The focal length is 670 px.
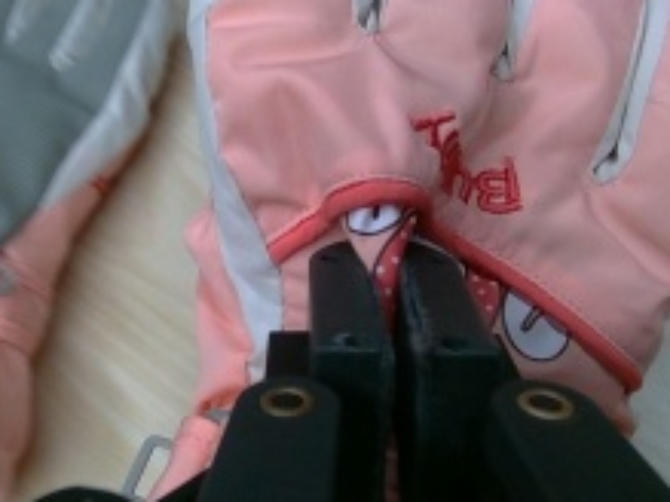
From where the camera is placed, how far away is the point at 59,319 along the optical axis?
0.685 ft

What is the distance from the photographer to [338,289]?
90 mm

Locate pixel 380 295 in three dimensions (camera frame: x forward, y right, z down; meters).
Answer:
(0.096, 0.007, 0.006)

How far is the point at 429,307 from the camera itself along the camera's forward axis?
0.09m

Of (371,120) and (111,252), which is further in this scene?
(111,252)

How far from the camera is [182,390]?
0.627ft

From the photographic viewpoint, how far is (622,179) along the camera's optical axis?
0.11 m

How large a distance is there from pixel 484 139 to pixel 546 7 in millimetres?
24

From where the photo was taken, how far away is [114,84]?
0.706 ft

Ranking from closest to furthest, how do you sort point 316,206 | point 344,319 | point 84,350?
point 344,319 < point 316,206 < point 84,350

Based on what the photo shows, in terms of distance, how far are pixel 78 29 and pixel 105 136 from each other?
48mm

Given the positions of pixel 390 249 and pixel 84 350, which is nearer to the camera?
pixel 390 249

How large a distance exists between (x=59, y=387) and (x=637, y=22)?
0.18 m

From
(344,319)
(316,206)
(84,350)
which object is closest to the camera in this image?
(344,319)

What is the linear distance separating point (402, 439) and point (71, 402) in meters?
0.14

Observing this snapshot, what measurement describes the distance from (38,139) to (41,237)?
0.03m

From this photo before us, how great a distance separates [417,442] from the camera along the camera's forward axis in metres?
0.08

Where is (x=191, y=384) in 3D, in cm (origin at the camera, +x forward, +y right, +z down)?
(19.1, -4.2, 3.9)

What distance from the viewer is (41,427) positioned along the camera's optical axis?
19.4 centimetres

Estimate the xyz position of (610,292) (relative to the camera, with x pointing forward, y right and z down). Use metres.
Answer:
(0.104, 0.043, 0.006)

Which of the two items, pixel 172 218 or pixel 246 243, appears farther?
pixel 172 218

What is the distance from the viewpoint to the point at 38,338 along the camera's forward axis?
0.19 m

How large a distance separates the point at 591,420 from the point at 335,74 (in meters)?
0.06
